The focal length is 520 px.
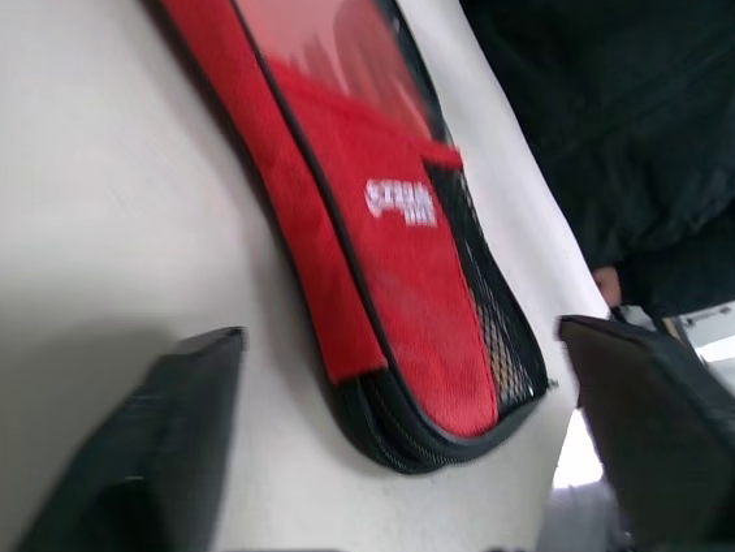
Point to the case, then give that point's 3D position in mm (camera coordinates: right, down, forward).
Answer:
[379,228], at (3, -14, 152)

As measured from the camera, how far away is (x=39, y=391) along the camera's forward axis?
0.262ft

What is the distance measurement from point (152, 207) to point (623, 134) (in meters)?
0.689

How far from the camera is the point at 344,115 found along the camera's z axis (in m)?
0.170

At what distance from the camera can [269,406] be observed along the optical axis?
11.7 centimetres

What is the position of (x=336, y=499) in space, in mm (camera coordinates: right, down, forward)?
(-8, 54, 123)

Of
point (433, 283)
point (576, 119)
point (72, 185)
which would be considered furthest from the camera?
point (576, 119)

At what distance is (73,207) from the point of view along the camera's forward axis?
0.099 m

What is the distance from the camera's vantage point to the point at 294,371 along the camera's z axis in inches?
5.07

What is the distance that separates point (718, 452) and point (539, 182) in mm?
640

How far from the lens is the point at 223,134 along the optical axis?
0.141m

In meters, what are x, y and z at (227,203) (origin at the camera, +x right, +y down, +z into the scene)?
(-0.036, -0.019, 0.132)

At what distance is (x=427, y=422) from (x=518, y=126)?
0.640 m

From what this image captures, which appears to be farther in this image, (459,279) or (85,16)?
(459,279)

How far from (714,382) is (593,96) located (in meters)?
0.687

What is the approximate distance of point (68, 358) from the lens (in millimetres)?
86

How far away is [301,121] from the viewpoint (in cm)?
14.3

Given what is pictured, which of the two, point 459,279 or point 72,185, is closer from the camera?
point 72,185
